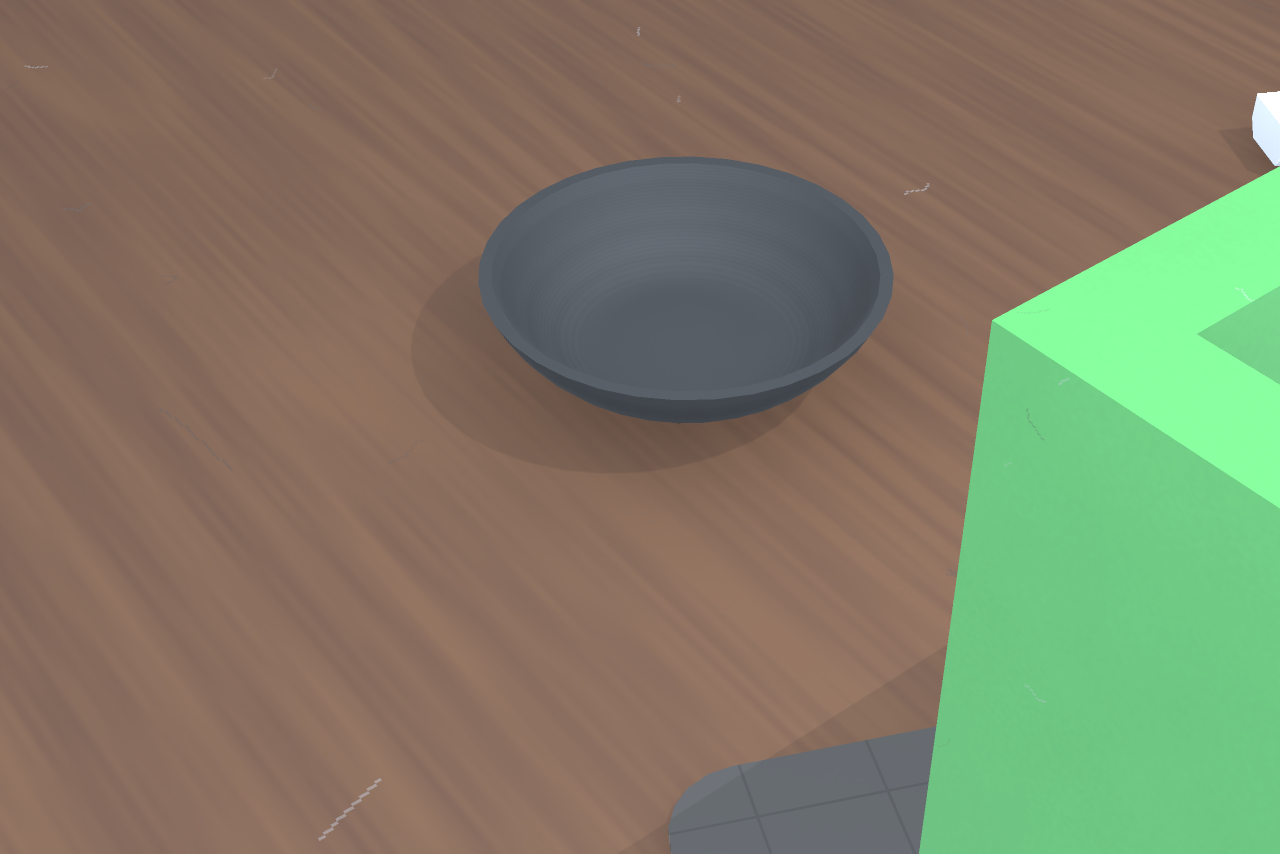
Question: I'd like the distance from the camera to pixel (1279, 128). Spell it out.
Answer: fifty-one centimetres

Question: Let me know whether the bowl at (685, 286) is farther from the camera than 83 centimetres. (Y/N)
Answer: N

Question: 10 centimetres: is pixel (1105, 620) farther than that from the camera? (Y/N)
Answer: Y

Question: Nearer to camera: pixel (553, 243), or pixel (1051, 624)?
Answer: pixel (1051, 624)

